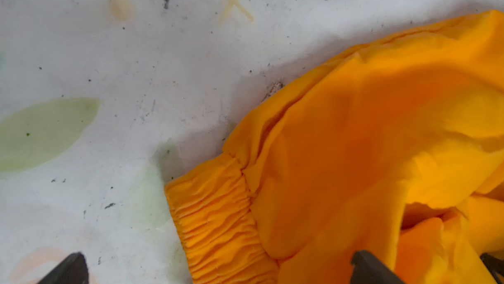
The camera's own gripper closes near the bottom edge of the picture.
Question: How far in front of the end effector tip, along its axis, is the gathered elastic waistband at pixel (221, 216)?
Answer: About 5cm, forward only.

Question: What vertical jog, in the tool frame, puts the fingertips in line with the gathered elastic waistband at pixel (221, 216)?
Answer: Move the gripper 3cm down.

